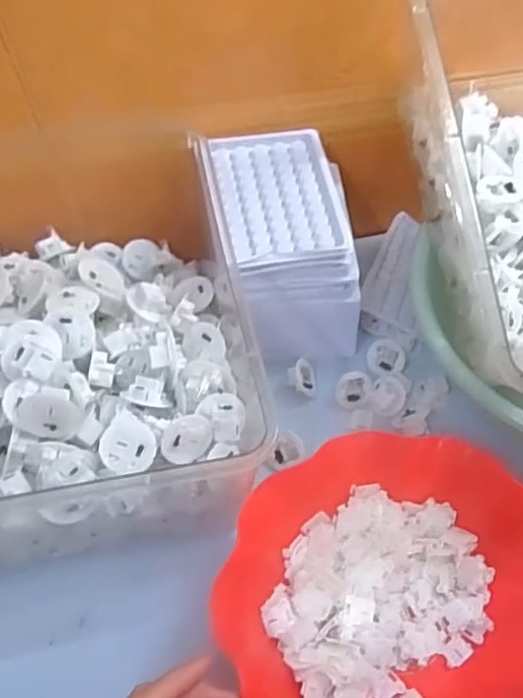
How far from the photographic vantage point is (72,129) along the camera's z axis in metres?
0.515

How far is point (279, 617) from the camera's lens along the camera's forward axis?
1.251ft

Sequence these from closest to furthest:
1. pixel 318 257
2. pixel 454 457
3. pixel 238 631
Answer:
pixel 238 631
pixel 454 457
pixel 318 257

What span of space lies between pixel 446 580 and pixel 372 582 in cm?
5.6

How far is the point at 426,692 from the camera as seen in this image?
14.60 inches

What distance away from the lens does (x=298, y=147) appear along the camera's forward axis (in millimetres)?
528

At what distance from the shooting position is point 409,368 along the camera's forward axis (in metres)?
0.537

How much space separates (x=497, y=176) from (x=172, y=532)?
342mm

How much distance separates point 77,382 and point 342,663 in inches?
9.38

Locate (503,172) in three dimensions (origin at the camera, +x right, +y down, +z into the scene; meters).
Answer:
(0.172, -0.123, 0.443)

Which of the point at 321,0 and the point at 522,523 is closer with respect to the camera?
the point at 522,523

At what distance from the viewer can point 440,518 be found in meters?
0.423

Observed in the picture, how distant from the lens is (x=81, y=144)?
1.720 feet

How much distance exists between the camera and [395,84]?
20.18 inches

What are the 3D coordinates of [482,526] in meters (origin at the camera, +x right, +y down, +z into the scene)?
(0.157, 0.125, 0.412)

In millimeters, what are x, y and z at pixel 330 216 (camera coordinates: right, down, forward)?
(54, -97, 482)

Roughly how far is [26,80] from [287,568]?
1.238 feet

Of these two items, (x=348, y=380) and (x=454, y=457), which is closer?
(x=454, y=457)

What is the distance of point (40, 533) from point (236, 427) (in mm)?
135

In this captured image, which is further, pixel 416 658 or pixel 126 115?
pixel 126 115

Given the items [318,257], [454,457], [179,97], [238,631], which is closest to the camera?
[238,631]

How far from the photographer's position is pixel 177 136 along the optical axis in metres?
0.538

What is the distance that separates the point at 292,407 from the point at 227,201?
0.545 ft
